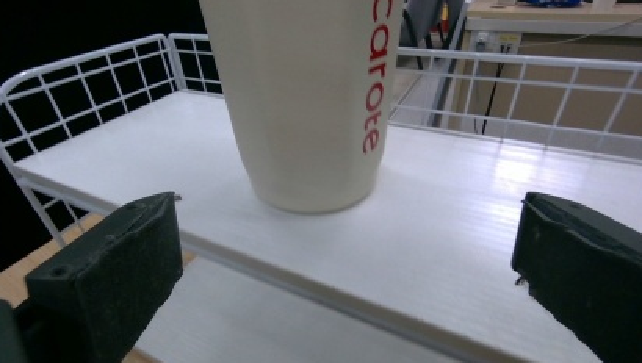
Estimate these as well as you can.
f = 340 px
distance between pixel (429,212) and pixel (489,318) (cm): 6.1
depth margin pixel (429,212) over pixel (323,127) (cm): 3.4
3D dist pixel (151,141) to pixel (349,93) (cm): 17.8
